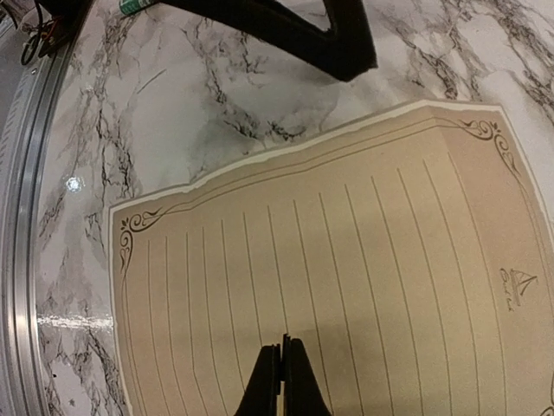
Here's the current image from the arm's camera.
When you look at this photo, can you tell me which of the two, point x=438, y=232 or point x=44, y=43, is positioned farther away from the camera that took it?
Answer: point x=44, y=43
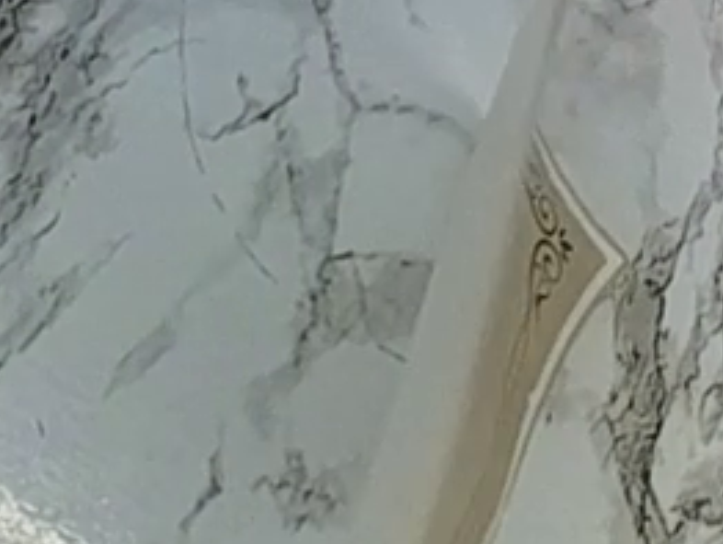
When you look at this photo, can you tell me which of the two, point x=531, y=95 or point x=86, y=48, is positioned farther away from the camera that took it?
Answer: point x=531, y=95
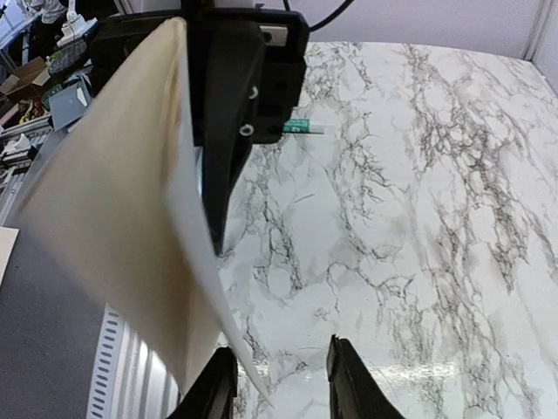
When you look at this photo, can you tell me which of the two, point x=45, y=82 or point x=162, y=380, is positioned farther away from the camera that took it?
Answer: point x=45, y=82
